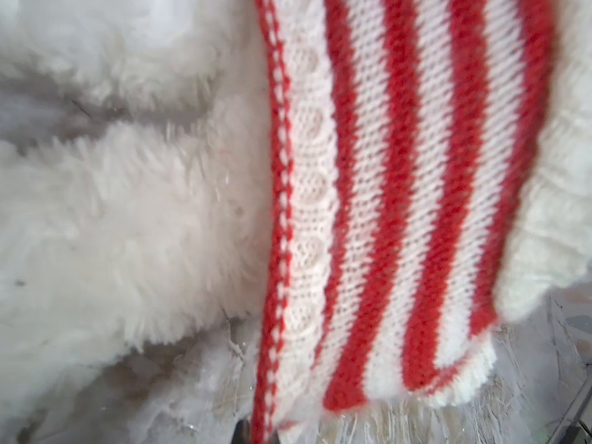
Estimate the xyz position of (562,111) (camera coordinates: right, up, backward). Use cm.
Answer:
(6.1, 2.3, -8.8)

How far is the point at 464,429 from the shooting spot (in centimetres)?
25.9

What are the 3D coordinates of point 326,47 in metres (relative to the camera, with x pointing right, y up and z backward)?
(0.006, 0.037, -0.082)

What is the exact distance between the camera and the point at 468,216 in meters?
0.092

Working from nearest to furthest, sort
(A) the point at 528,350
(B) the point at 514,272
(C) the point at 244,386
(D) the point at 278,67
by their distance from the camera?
(D) the point at 278,67 < (B) the point at 514,272 < (C) the point at 244,386 < (A) the point at 528,350

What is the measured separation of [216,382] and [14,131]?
125 mm

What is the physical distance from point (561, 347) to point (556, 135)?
53.3 cm

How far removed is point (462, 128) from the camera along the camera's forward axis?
0.088 meters

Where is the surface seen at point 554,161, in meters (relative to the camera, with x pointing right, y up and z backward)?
(0.062, 0.013, -0.090)

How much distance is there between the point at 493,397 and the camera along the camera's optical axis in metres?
0.309

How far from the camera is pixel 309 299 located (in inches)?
3.20

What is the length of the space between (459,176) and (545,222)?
0.026m

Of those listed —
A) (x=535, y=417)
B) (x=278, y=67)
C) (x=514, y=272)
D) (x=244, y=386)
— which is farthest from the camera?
(x=535, y=417)

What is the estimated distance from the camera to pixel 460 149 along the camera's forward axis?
88 mm

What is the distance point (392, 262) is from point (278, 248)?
0.034 metres

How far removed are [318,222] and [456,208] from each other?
1.47 inches

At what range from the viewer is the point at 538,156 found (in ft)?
0.297

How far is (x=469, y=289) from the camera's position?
3.95 inches

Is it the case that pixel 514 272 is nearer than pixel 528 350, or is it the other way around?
pixel 514 272

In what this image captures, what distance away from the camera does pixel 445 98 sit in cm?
8.7

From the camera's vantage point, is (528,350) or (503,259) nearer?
(503,259)
